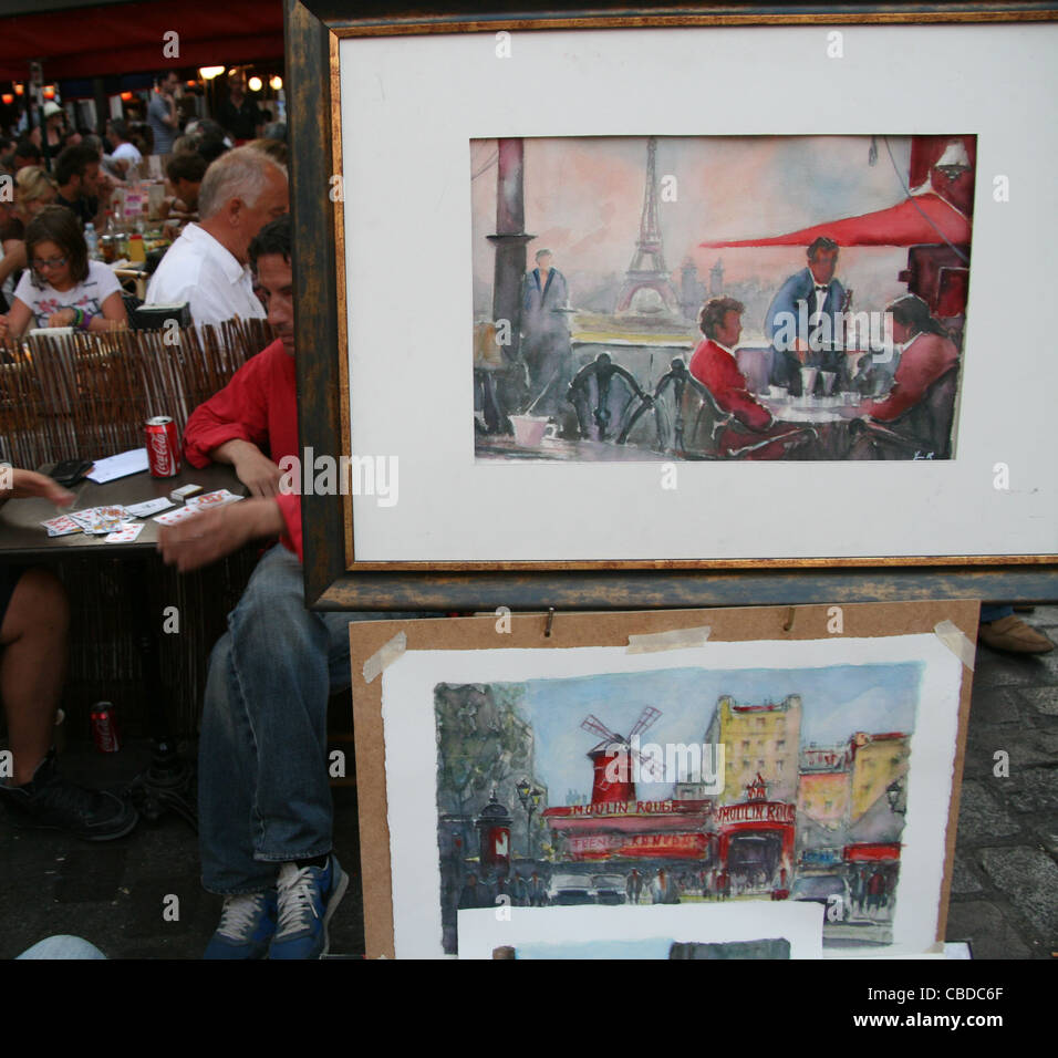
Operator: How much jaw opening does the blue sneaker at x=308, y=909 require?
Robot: The width across the blue sneaker at x=308, y=909 works out to 0.09 m.
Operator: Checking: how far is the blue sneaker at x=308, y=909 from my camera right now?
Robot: The camera sees the blue sneaker at x=308, y=909 at a depth of 2.34 m.
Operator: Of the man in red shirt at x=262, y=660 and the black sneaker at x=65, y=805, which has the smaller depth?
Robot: Of the two, the man in red shirt at x=262, y=660 and the black sneaker at x=65, y=805, the one nearest the camera is the man in red shirt.
